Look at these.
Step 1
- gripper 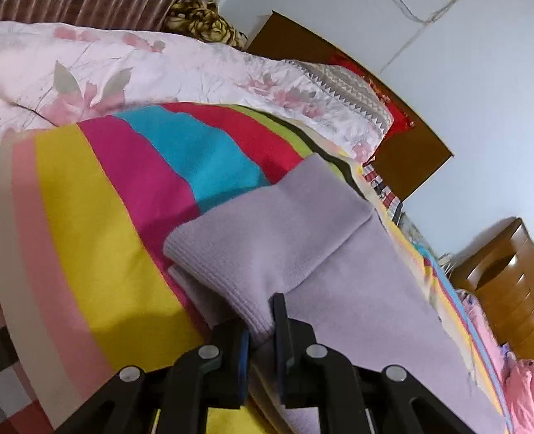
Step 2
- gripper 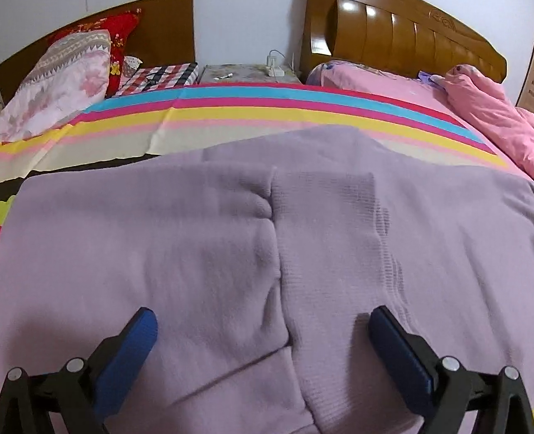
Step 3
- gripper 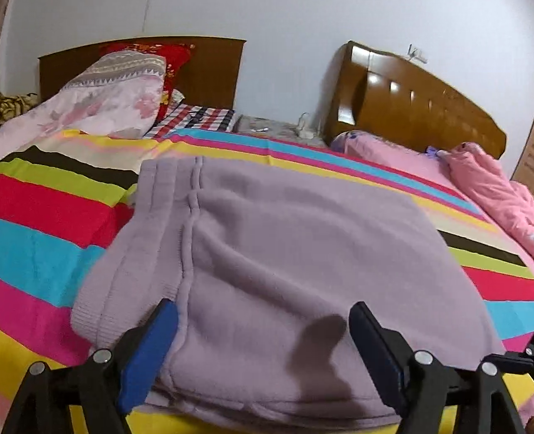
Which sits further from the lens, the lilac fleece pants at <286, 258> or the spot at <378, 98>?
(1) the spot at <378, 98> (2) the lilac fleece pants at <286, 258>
(1)
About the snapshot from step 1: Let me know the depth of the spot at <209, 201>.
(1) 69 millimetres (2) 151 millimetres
(2)
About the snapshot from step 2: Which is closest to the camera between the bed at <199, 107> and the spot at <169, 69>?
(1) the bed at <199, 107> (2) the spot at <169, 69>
(1)
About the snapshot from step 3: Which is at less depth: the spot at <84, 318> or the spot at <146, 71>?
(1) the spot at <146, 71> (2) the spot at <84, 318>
(2)
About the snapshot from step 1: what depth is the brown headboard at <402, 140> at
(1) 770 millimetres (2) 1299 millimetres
(2)
